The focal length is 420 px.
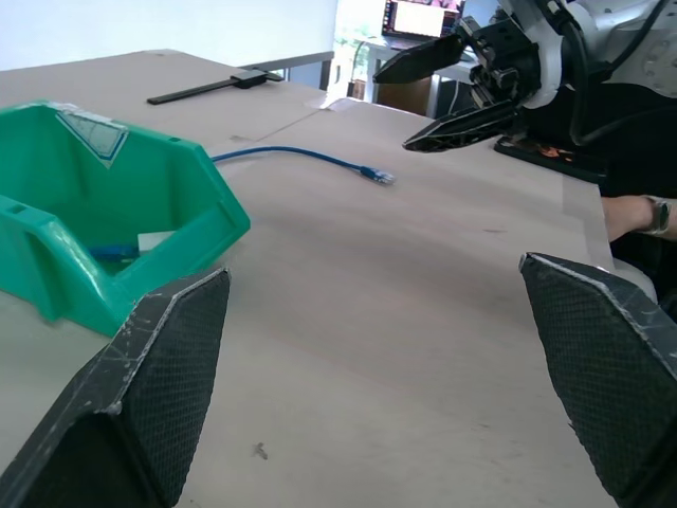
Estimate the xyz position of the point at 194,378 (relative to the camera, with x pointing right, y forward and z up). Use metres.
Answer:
(-0.026, 0.077, -0.023)

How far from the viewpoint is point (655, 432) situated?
0.060 meters

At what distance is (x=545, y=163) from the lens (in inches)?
21.57

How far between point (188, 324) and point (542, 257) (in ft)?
0.237

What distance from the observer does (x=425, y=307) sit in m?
0.283

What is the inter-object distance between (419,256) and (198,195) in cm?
17.3

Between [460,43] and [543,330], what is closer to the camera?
[543,330]

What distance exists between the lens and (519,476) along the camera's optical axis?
189 mm

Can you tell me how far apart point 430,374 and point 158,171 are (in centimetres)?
22.8

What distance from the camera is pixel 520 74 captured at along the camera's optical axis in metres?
0.282

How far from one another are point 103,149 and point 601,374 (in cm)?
33.6

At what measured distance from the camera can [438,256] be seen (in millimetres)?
339

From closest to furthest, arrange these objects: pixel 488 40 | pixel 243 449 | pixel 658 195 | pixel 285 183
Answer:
pixel 243 449 < pixel 488 40 < pixel 285 183 < pixel 658 195

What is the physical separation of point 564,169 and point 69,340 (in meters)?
0.564

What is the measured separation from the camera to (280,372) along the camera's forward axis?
22.6 centimetres

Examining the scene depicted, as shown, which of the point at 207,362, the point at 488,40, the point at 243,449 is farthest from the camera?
the point at 488,40

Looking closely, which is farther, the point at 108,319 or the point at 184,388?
the point at 108,319

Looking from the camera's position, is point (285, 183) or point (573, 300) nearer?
point (573, 300)

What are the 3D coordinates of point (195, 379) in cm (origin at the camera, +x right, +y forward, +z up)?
(-2.6, 7.7, -2.3)

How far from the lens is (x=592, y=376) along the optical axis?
0.240ft

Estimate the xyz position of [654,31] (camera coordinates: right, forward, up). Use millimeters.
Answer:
(208, 273, 149)

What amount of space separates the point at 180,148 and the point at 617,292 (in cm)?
26.9

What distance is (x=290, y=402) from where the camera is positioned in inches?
8.30
